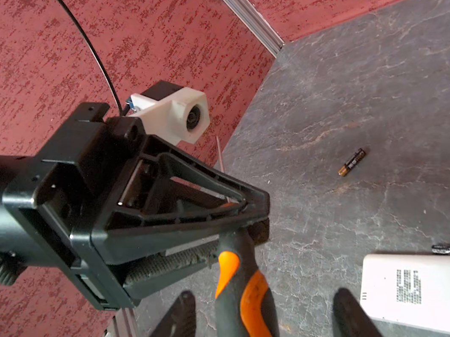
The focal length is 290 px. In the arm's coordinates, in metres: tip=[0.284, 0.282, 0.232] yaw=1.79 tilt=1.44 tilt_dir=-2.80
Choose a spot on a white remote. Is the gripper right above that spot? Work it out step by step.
White remote: at (431, 292)
Going straight down, the gripper lands: below the picture
Offset right in the picture ≈ 0.009 m
Offset up in the picture ≈ 0.071 m
Picture right, in the arm's axes = (cos(yaw), sin(yaw)) = (cos(1.79), sin(1.79)) = (-0.217, 0.976)
Picture up, in the arm's axes = (-sin(yaw), cos(yaw)) = (-0.976, -0.217)
Move = offset right × picture right + offset up × picture up = 0.009 × (-0.217, 0.976) + 0.071 × (-0.976, -0.217) = (-0.071, -0.007) m
New position = tip + move = (0.284, 0.282) + (-0.071, -0.007) = (0.213, 0.275) m
Length of the move = √((-0.071)² + (-0.007)²) = 0.071 m
Lined up (within 0.02 m)? 0.071 ≥ 0.02, so no
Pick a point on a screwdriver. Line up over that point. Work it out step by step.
Screwdriver: at (244, 318)
Going straight down, the gripper lands: below the picture
Offset right in the picture ≈ -0.016 m
Offset up in the picture ≈ 0.005 m
Picture right, in the arm's axes = (cos(yaw), sin(yaw)) = (cos(1.79), sin(1.79)) = (-0.217, 0.976)
Picture up, in the arm's axes = (-sin(yaw), cos(yaw)) = (-0.976, -0.217)
Move = offset right × picture right + offset up × picture up = -0.016 × (-0.217, 0.976) + 0.005 × (-0.976, -0.217) = (-0.001, -0.017) m
New position = tip + move = (0.284, 0.282) + (-0.001, -0.017) = (0.283, 0.265) m
Length of the move = √((-0.001)² + (-0.017)²) = 0.017 m
Lined up before the move (within 0.02 m)? 0.017 < 0.02, so yes
